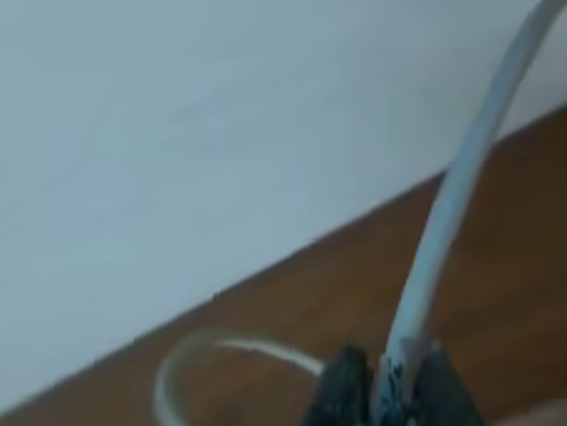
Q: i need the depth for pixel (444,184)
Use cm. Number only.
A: 50.4
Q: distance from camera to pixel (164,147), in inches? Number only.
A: 17.1
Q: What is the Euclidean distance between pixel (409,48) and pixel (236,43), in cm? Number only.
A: 9.8
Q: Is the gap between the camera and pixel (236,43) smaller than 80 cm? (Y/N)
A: Y
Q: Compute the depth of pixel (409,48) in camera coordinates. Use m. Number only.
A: 0.427
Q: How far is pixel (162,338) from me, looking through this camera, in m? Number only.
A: 0.547
